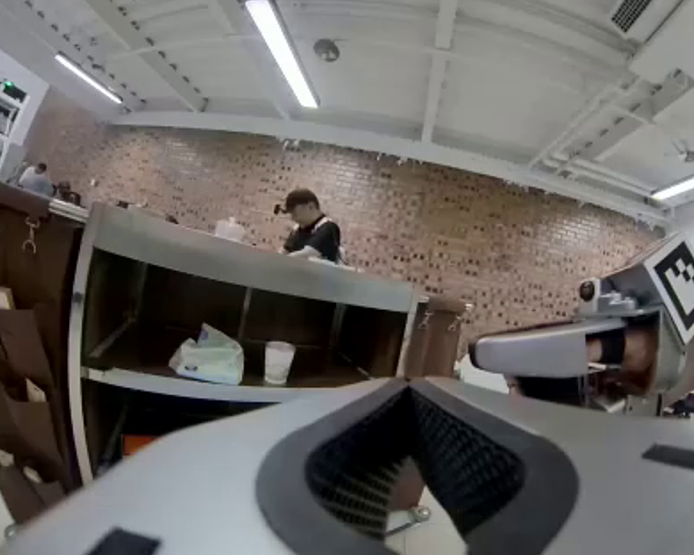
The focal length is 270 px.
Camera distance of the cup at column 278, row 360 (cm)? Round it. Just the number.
62
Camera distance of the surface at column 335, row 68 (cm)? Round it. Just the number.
200
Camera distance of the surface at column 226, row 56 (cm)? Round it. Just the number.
208
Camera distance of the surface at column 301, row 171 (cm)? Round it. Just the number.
277
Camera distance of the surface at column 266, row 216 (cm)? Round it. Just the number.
279
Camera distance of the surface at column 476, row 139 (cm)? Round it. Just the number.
239
